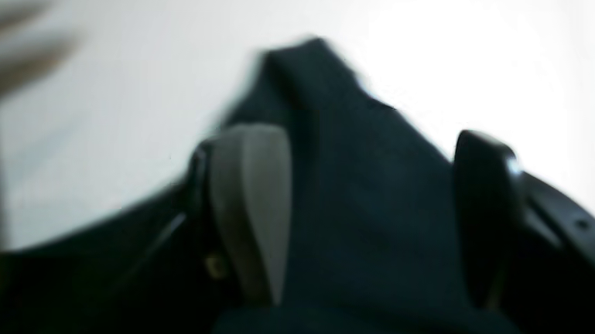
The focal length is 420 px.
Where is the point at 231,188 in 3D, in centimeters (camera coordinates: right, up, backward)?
(-1.2, -0.4, -8.5)

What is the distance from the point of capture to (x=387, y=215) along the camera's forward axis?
0.20 meters

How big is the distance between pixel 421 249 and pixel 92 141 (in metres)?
0.18

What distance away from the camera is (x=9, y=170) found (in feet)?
0.78

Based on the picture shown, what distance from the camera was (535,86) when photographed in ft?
0.87

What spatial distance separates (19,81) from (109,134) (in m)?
0.06

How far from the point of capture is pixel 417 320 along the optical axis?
18.0 centimetres

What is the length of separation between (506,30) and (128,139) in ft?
0.84

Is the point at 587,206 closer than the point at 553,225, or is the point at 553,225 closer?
the point at 553,225

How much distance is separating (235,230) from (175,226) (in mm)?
11

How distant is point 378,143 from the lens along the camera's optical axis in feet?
0.74

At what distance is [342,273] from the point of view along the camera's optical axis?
0.19 m

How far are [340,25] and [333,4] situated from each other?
20mm

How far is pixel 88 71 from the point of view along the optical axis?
267 mm

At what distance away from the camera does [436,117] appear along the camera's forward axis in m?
0.25

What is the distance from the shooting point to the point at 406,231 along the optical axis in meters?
0.20

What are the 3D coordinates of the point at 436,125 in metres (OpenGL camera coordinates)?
(0.085, 0.025, -0.251)

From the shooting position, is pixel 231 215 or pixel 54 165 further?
pixel 54 165

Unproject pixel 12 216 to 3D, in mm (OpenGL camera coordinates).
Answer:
(-133, -25, -226)

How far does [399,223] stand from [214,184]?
0.446 ft

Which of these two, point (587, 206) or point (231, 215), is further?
point (587, 206)
